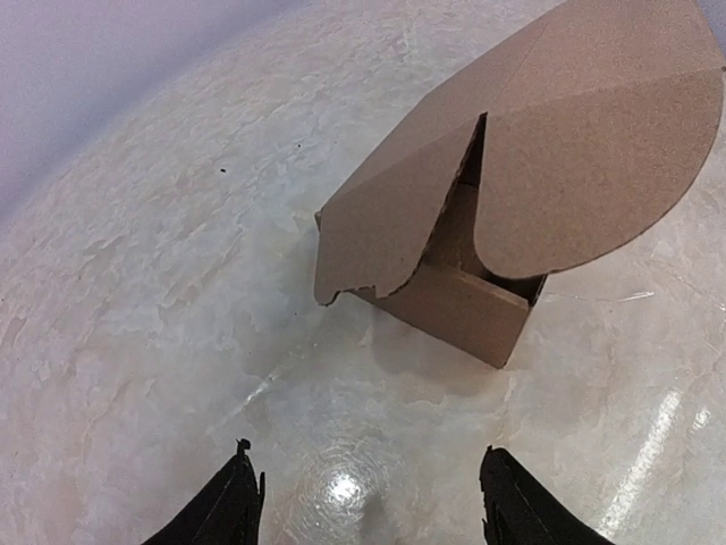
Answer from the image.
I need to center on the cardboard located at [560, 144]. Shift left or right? Right
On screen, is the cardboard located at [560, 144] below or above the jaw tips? Above
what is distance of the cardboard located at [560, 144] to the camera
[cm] 7.2 cm
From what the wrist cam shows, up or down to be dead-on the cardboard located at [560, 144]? Up
